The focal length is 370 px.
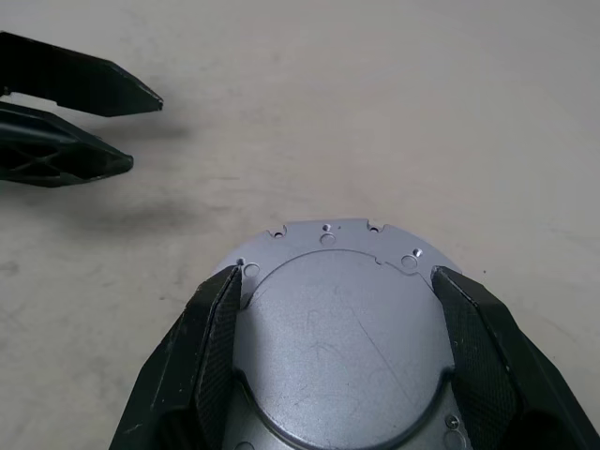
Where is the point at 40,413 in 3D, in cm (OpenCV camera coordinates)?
(-6.9, 5.2, 9.8)

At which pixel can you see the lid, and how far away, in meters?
[337, 357], 0.091 meters

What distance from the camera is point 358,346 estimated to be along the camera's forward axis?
0.092 m

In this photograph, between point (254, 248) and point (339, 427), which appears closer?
point (339, 427)

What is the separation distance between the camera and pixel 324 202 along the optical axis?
0.517ft

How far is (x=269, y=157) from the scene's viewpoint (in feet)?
0.574

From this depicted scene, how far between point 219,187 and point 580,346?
142 millimetres

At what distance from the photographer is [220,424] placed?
7.6 centimetres

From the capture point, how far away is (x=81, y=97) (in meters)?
0.164

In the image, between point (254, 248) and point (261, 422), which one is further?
point (254, 248)

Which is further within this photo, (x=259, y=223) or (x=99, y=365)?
(x=259, y=223)

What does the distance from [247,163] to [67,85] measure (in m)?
0.086

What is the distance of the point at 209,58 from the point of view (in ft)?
0.770

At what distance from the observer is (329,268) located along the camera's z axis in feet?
0.352

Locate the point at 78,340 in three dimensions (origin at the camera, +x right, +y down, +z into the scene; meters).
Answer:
(-0.067, 0.036, 0.112)

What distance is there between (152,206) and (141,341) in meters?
0.059

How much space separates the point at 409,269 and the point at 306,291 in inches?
1.22

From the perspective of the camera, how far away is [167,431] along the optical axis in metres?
0.059
